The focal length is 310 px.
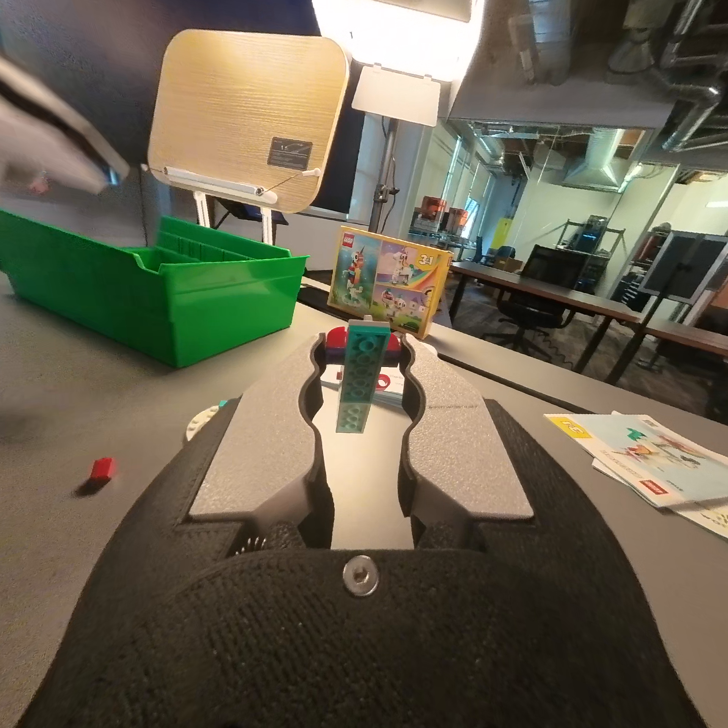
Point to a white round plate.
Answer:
[201, 423]

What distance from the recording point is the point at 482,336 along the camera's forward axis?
3062 millimetres

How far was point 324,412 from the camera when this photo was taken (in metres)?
0.279

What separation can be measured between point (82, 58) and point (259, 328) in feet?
4.392

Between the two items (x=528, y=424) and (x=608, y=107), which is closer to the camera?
(x=528, y=424)

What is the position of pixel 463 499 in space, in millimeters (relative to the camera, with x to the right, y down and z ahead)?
(22, 29, 66)

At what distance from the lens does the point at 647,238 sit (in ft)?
15.327

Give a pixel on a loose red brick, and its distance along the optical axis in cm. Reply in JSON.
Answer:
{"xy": [103, 469], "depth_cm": 17.4}

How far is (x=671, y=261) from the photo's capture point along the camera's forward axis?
1518 mm

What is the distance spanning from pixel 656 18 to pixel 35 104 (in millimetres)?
4428

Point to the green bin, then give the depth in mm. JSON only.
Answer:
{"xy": [157, 284], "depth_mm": 248}

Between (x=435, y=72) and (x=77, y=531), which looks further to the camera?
(x=435, y=72)

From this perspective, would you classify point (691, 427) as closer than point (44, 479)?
No

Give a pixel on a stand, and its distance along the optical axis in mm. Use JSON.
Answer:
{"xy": [248, 118], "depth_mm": 472}

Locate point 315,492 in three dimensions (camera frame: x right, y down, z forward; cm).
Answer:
(-1.2, 3.1, 7.4)

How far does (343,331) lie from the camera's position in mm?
135

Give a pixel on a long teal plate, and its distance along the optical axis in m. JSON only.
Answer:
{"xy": [358, 378], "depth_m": 0.139}

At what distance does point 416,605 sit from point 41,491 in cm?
22.1

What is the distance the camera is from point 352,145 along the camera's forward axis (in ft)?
6.657

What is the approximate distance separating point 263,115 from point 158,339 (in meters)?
0.401

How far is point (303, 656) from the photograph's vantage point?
0.042 metres

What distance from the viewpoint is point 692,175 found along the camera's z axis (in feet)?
14.232
